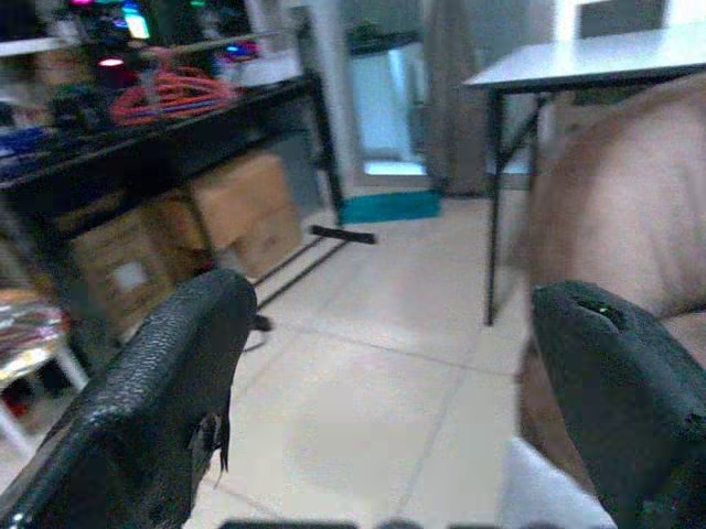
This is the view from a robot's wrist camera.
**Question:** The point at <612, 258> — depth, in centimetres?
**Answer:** 62.6 centimetres from the camera.

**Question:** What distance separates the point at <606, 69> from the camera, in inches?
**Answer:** Roughly 36.4 inches from the viewpoint.

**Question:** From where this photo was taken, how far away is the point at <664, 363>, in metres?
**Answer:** Approximately 0.067 metres.

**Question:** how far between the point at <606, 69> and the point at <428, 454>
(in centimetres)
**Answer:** Just about 90.9 centimetres.

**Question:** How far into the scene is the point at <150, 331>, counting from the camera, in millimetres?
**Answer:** Looks like 71 millimetres.

